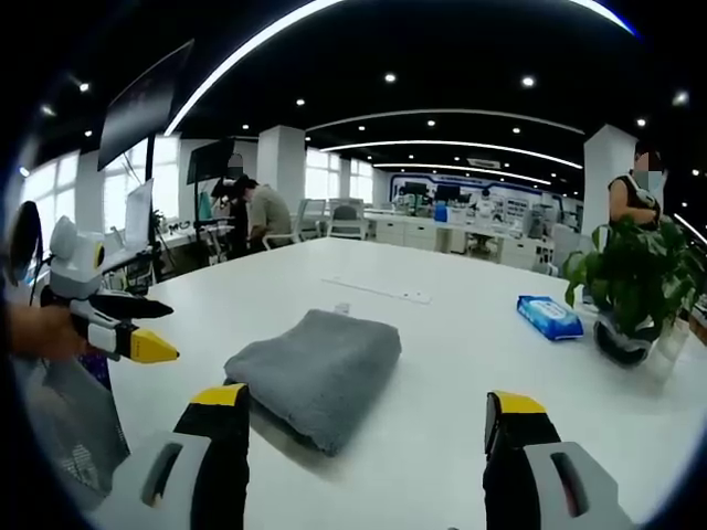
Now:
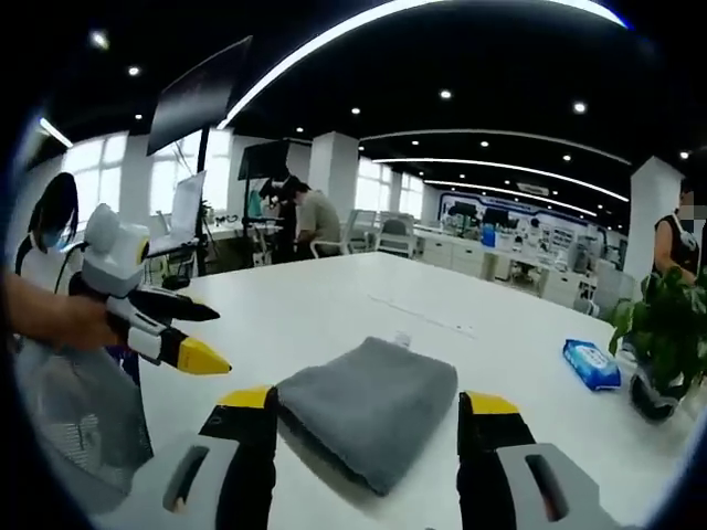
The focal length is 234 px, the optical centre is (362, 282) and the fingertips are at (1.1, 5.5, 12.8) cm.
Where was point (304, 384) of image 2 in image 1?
[250, 357]
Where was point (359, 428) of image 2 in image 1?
[303, 392]
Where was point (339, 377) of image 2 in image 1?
[284, 347]
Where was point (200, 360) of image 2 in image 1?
[149, 348]
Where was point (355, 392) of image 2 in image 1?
[299, 359]
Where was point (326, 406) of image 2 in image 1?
[271, 375]
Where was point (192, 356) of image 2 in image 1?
[142, 344]
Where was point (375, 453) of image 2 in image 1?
[319, 413]
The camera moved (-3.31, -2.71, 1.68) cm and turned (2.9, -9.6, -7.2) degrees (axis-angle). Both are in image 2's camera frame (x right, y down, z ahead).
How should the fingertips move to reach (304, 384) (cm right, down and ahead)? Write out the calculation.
In image 1: (250, 357)
Lens distortion: large, but it has little effect on this depth
Without the rotation = (250, 357) rotated by (-2.9, 9.6, 7.2) degrees = (285, 353)
Disparity in y = 353 − 384 = -31 px
Pixels from centre = 353 − 282 = 71 px
Depth = (focal length × move down − pixels from centre × move ahead) / disparity = (234 × (-2.71) − 71 × 1.68) / (-31) = (-634.14 − 119.28) / (-31) = -753.42 / (-31) = 24.3 cm
Right of the camera ≈ -6.7 cm
Down from the camera ≈ 11.7 cm
Offset = (right, down, depth) − fingertips = (-6.7, 11.7, 24.3) − (1.1, 5.5, 12.8) = (-7.8, 6.2, 11.5) cm
Would the fingertips close on that exact spot? no
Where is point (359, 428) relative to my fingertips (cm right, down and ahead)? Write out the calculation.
In image 1: (303, 392)
Lens distortion: too large to triangulate
Depth ≈ 18.5 cm
Right of the camera ≈ -0.3 cm
Down from the camera ≈ 13.5 cm
Offset = (right, down, depth) − fingertips = (-0.3, 13.5, 18.5) − (1.1, 5.5, 12.8) = (-1.4, 8.0, 5.7) cm
Would the fingertips close on that exact spot? no
